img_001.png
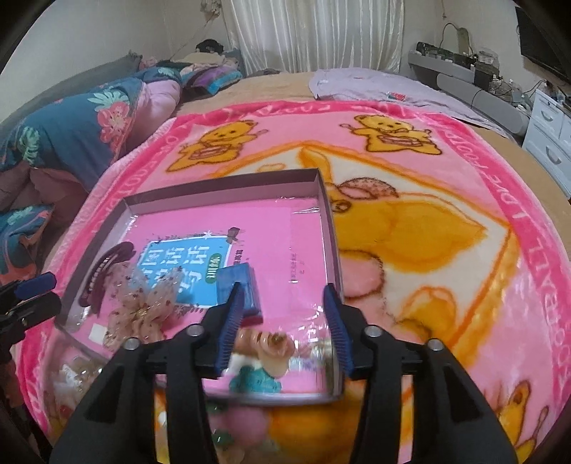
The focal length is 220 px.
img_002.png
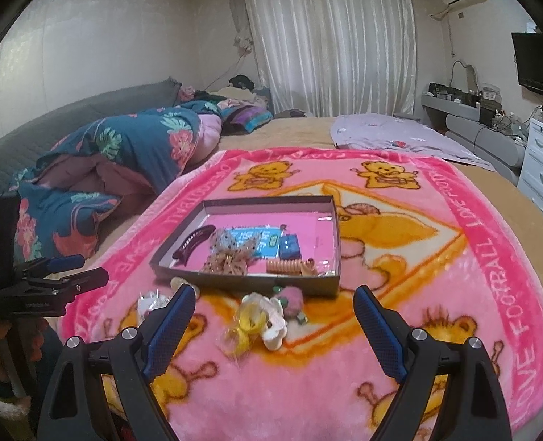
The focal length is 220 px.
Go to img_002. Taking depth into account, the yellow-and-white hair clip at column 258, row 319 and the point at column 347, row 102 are 110.6 in apart.
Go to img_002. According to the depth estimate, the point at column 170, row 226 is 19.9 in from the camera.
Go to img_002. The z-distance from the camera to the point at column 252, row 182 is 25.2 in.
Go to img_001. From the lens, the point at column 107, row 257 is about 8.0 in away.
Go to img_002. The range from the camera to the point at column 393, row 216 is 16.4 in.
